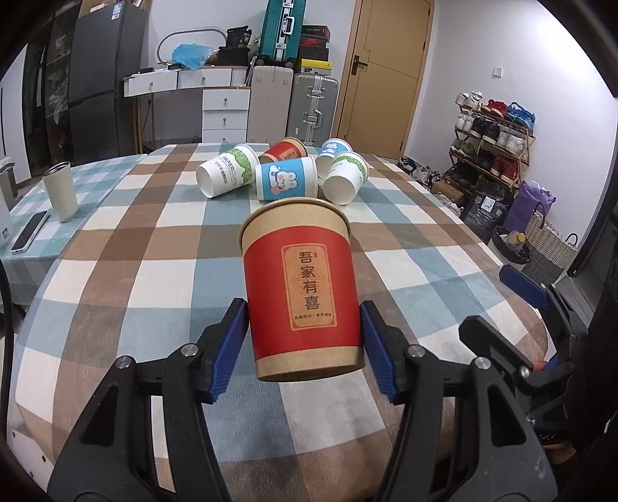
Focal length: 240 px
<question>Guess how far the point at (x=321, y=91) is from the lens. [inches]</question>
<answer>58.9</answer>
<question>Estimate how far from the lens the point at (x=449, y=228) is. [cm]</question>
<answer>38.7</answer>
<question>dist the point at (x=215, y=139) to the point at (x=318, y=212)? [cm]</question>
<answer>175.9</answer>
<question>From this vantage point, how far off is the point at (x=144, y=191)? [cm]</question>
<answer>34.0</answer>
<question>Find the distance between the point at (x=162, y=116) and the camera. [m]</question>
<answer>1.588</answer>
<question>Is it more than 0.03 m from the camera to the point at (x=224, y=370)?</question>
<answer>Yes</answer>
